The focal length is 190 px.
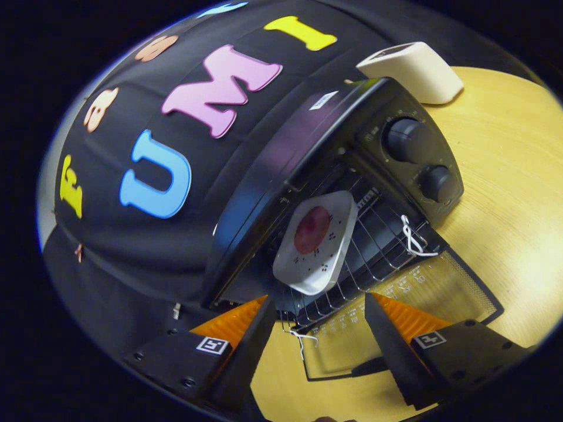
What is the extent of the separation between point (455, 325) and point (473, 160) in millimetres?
260

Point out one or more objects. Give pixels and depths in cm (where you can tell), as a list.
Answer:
- bare wooden tabletop (520, 193)
- black toaster oven (315, 152): 10.7 cm
- white square plate (318, 241): 22.6 cm
- wire rack (373, 246)

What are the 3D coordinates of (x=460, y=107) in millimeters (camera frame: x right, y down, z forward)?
(324, -246, 190)

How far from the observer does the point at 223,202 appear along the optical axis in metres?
0.684

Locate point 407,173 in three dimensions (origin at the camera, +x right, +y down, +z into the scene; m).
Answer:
(0.097, -0.036, 0.126)

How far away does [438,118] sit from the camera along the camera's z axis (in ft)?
0.777

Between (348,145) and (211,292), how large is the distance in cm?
19.6

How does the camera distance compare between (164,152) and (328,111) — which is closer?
(328,111)

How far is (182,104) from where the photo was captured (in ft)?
1.650

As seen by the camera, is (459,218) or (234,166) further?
(234,166)

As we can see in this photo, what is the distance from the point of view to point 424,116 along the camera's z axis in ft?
0.327

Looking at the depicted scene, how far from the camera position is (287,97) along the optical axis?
0.544 m

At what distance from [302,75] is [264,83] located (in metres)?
0.137

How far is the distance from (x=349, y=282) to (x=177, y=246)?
73.2 cm

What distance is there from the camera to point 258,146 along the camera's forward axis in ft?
2.027

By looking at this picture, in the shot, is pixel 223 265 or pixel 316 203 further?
pixel 316 203

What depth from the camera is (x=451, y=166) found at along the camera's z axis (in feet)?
0.415

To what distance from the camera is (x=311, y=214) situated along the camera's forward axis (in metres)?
0.266
